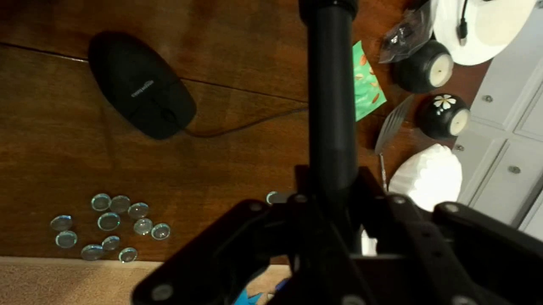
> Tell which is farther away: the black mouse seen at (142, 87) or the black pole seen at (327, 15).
In this photo, of the black mouse seen at (142, 87) and the black pole seen at (327, 15), the more distant one is the black mouse.
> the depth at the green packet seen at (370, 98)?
From the viewpoint of this photo, the green packet seen at (370, 98) is 39 cm away.
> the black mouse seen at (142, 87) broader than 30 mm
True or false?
true
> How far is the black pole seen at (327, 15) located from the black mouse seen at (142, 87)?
Taking depth into account, the black pole seen at (327, 15) and the black mouse seen at (142, 87) are 18 cm apart.
